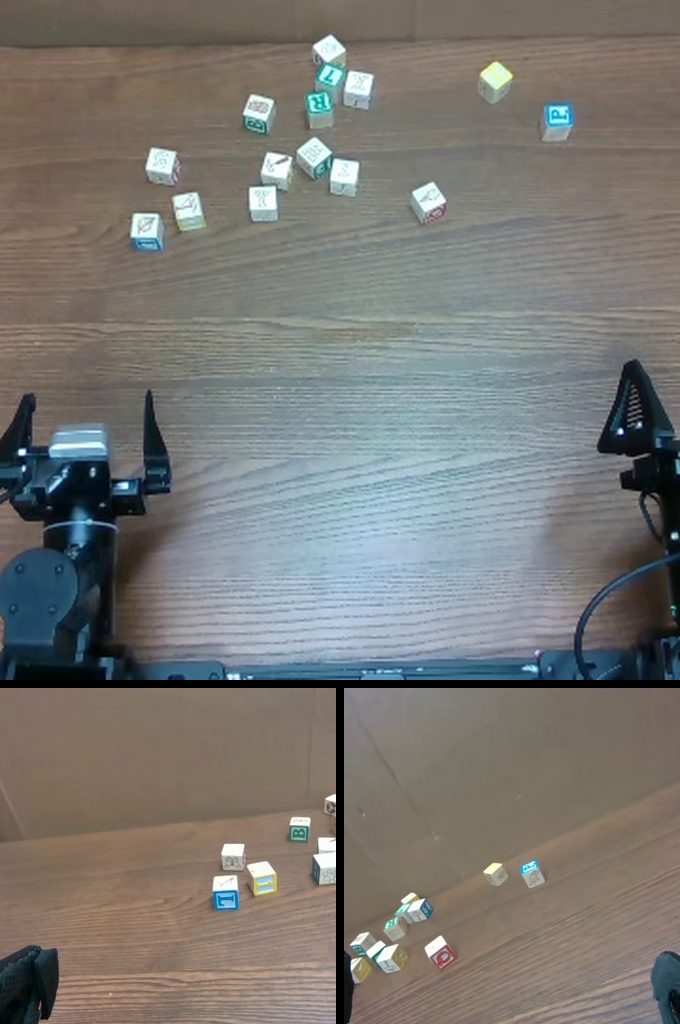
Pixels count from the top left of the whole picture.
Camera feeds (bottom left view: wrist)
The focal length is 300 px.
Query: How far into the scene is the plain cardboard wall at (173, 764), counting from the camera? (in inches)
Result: approx. 23.4 in
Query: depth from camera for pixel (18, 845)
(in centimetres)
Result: approx. 68.7 cm
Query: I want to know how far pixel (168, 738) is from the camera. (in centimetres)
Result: approx. 57.0 cm
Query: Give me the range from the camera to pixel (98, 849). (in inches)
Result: approx. 23.3 in
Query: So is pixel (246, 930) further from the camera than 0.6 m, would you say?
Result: no
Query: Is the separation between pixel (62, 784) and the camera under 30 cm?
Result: no
